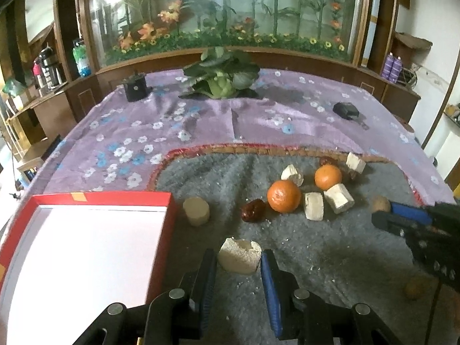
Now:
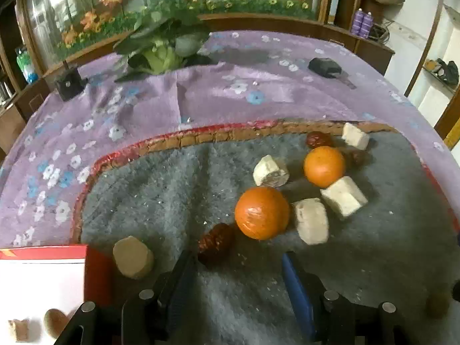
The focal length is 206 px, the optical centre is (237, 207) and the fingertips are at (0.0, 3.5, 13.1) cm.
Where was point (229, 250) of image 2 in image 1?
[260, 216]
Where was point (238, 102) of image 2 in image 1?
[276, 130]
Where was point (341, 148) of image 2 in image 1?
[342, 168]
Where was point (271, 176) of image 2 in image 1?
[292, 178]
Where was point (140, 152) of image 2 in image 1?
[206, 151]
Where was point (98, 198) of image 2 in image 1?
[171, 174]
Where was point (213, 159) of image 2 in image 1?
[256, 164]
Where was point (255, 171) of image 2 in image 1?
[282, 173]
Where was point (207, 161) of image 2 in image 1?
[252, 165]
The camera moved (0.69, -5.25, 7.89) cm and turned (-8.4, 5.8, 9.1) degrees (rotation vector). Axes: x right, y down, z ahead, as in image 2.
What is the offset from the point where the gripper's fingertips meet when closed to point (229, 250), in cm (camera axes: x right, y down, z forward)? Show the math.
Same point in image 1: (260, 216)
Lens distortion: small
With the camera's turn undone = (260, 216) rotated by (8.4, -5.8, -9.1) degrees = (238, 184)
Parallax in y = 184 − 250 = -66 px
Pixels from centre = 184 − 207 = -23 px
Depth = (focal length × move down − pixels from centre × move ahead) / parallax = (206 × (-5.25) − (-23) × 7.89) / (-66) = (-1081.5 − (-181.47)) / (-66) = -900.03 / (-66) = 13.6 cm
Right of the camera = (x − centre x) × depth / focal length = (229 − 237) × 13.6 / 206 = -0.5 cm
Down from the camera = (y − centre y) × depth / focal length = (250 − 207) × 13.6 / 206 = 2.8 cm
From the fingertips = (right, down, depth) − fingertips = (-0.5, 2.8, 13.6) − (0.0, 3.5, 13.1) = (-0.5, -0.7, 0.5) cm
Between the fingers? maybe
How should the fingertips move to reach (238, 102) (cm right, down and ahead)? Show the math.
Same point in image 1: (276, 130)
Lens distortion: too large to triangulate
Depth ≈ 22.4 cm
Right of the camera ≈ 0.1 cm
Down from the camera ≈ -12.7 cm
From the fingertips = (right, down, depth) − fingertips = (0.1, -12.7, 22.4) − (0.0, 3.5, 13.1) = (0.1, -16.2, 9.3) cm
Between the fingers? no
